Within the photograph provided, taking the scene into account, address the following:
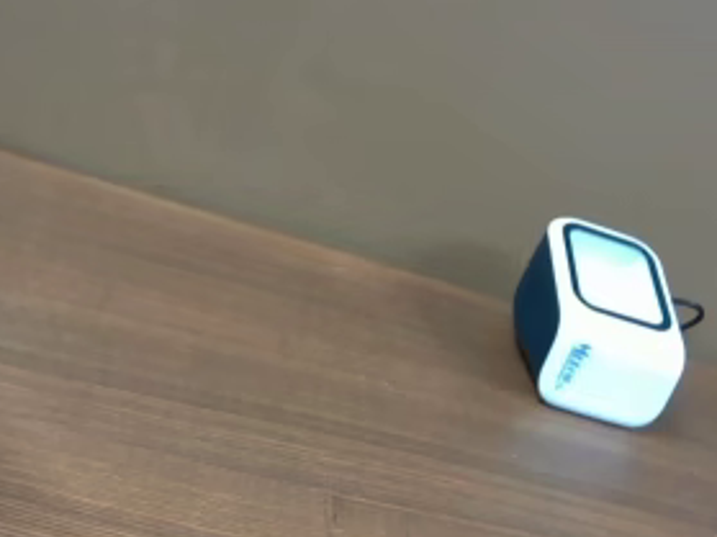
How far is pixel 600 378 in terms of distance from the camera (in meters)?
0.53

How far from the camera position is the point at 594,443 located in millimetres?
521

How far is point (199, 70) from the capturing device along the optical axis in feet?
1.91

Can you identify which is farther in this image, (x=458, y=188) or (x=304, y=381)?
(x=458, y=188)

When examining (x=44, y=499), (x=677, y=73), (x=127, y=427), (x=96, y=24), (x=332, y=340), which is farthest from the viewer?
(x=677, y=73)

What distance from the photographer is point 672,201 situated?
2.160 feet

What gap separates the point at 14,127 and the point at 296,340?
10.70 inches

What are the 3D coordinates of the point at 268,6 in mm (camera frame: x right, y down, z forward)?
(-62, -175, 569)

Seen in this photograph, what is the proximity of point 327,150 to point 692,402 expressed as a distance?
32.3 centimetres

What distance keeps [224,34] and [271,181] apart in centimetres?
11.0

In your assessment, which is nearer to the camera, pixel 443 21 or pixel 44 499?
pixel 44 499

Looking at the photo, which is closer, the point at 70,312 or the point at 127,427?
the point at 127,427

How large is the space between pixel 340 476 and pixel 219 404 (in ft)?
0.23

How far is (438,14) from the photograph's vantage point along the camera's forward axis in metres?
0.58

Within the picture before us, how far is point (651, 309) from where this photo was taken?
0.56 metres

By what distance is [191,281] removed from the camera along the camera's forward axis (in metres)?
0.51

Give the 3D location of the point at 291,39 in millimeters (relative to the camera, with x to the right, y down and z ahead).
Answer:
(-47, -156, 581)

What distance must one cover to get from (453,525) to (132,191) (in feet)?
1.11

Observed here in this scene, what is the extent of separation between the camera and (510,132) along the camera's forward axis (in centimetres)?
62.3

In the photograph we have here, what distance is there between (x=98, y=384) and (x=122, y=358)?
2.6 centimetres

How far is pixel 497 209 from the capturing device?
0.65 meters

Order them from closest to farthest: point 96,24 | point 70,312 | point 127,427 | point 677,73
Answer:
point 127,427 < point 70,312 < point 96,24 < point 677,73

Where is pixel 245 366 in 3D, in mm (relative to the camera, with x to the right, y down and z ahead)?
(-63, 54, 454)
